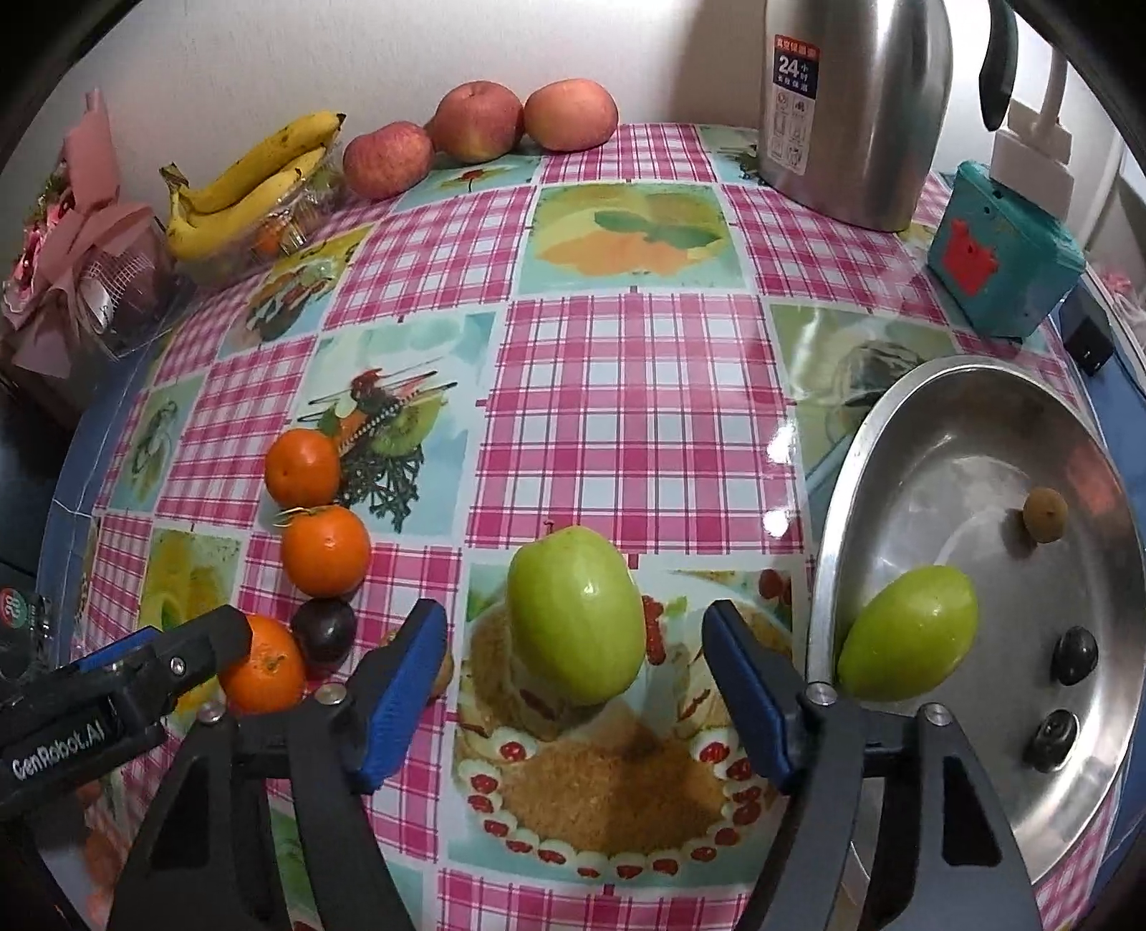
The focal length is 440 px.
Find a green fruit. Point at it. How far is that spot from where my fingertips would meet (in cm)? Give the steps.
Where the fingertips would meet: pixel (574, 613), depth ≈ 12.9 cm
Green fruit: pixel (571, 593), depth ≈ 10.9 cm
Ahead = object depth - fingertip depth = 10.9 - 12.9 = -2.0 cm
Right of the fingertips ≈ -0.1 cm
Down from the fingertips ≈ -1.1 cm
Distance = √(ahead² + right² + down²) = √((-2.0)² + (-0.1)² + (-1.1)²) = 2.3 cm
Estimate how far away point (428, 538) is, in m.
0.159
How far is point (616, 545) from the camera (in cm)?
14.8
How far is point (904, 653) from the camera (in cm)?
9.2
